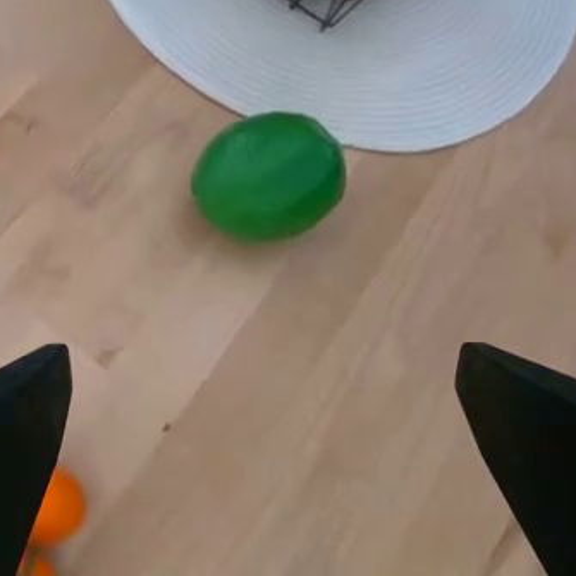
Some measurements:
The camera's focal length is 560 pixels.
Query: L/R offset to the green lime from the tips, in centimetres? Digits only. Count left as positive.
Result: -1.9
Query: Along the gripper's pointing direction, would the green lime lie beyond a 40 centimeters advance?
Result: no
